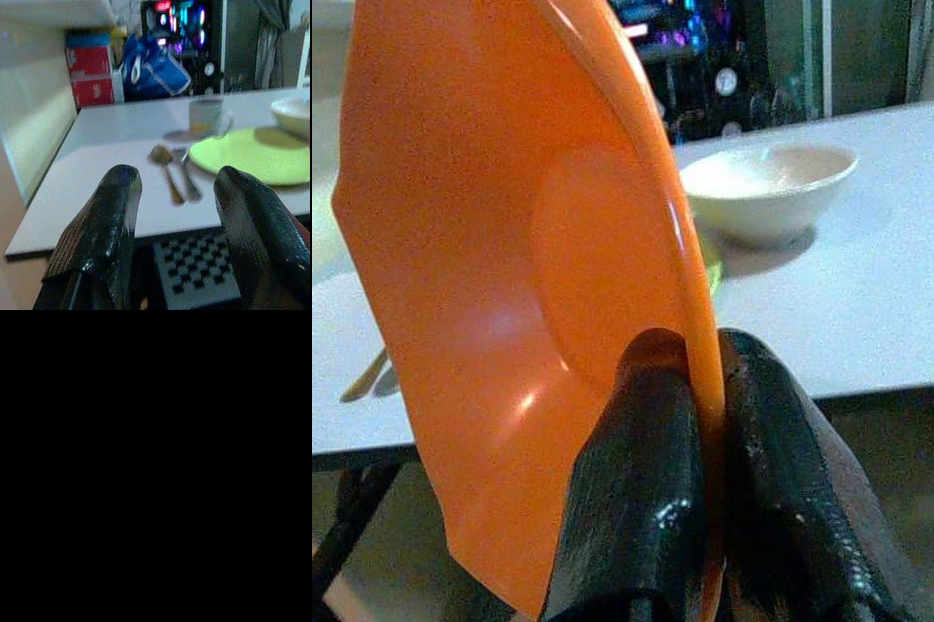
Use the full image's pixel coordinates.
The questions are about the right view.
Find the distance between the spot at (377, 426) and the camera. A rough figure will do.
The depth is 0.32 metres.

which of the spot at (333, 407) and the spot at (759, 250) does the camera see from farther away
The spot at (759, 250) is deeper.

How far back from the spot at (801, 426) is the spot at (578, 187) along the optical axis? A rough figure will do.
Just about 0.08 metres.

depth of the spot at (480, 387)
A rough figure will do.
Approximately 0.19 metres.

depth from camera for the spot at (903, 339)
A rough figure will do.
Maybe 0.29 metres.

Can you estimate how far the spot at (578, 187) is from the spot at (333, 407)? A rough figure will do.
Looks like 0.29 metres.

